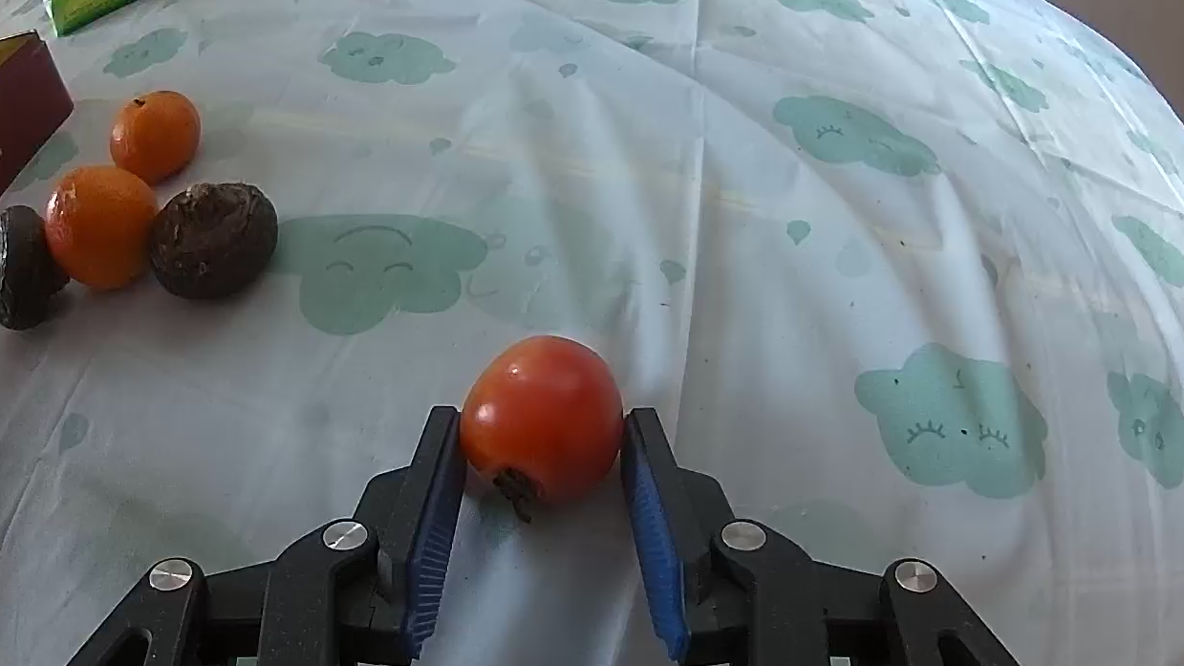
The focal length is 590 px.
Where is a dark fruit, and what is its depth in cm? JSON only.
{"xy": [215, 234], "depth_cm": 14.4}
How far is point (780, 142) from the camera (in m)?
0.20
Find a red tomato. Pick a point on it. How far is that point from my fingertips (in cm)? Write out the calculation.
Where the fingertips would meet: pixel (544, 434), depth ~ 12.9 cm
Red tomato: pixel (539, 428), depth ~ 10.2 cm
Forward = object depth - fingertip depth = 10.2 - 12.9 = -2.7 cm
Right of the fingertips ~ -0.1 cm
Down from the fingertips ~ -0.9 cm
Distance = sqrt(forward**2 + right**2 + down**2) = sqrt((-2.7)**2 + (-0.1)**2 + (-0.9)**2) = 2.8 cm
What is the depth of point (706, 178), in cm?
18.3
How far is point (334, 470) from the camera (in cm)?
12.3
